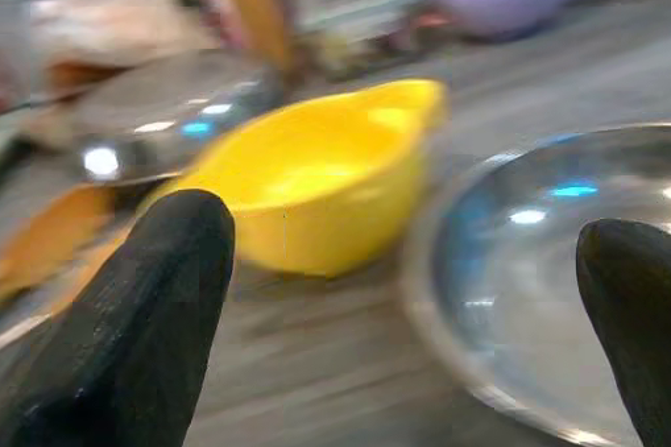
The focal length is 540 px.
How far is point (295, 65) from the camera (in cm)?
47.7
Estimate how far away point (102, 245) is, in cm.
32.0
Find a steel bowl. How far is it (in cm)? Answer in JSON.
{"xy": [140, 127], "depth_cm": 33.6}
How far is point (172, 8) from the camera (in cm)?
45.7
